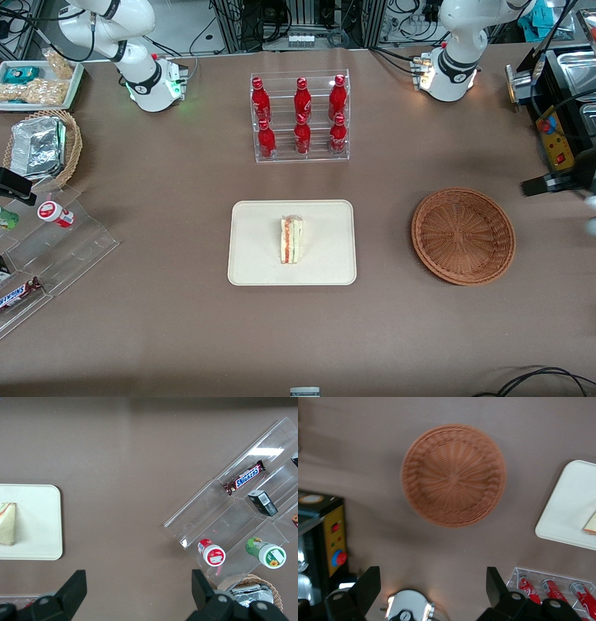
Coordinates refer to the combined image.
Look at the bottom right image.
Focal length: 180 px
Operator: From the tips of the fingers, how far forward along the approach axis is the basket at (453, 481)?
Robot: It's 407 mm.
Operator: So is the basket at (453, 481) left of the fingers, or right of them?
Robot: Right, as far as I can tell.
